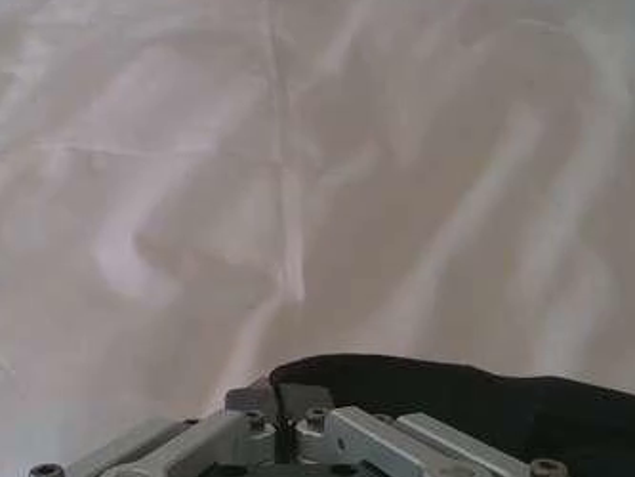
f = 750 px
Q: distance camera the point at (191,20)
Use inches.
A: 27.5
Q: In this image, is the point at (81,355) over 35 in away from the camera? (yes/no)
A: no
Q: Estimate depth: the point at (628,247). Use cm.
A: 55.4
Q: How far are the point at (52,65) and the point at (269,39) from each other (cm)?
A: 20.9
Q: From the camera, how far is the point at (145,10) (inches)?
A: 27.4
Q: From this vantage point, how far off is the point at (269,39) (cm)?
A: 70.0
